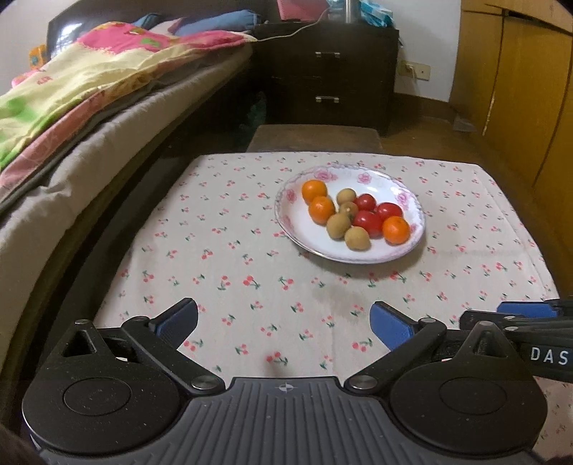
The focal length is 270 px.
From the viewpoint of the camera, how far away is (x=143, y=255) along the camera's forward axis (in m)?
0.298

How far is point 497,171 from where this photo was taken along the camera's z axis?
32.30 inches

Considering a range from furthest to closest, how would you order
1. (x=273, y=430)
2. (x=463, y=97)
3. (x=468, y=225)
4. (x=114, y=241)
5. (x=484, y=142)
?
(x=463, y=97)
(x=484, y=142)
(x=468, y=225)
(x=114, y=241)
(x=273, y=430)

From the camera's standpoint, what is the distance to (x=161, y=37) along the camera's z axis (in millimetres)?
614

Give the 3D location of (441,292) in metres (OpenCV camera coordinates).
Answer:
(0.173, 0.056, 0.260)

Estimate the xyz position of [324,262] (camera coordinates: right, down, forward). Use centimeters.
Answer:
(4.4, 2.2, 29.7)

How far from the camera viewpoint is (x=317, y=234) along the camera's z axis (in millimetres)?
320

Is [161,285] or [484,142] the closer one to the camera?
[161,285]

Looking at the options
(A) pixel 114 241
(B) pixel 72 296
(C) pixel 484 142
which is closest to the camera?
(B) pixel 72 296

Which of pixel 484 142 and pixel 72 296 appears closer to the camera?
pixel 72 296

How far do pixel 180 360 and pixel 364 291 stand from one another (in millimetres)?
230

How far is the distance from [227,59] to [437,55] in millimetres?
1147

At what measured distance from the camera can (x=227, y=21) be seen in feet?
2.544

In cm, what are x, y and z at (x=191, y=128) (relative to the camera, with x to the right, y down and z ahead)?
(-19.0, -22.7, 48.0)

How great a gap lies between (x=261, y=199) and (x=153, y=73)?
31.8cm

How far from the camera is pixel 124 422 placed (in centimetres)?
4.0

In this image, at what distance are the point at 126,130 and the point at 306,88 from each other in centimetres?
86.4

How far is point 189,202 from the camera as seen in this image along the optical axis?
38.2 centimetres

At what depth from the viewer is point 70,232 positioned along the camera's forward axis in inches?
9.14

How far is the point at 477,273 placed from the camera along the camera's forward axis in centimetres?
27.0

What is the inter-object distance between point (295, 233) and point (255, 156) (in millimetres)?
231

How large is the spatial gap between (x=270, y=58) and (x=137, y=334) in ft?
3.589

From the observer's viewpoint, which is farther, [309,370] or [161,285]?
[161,285]
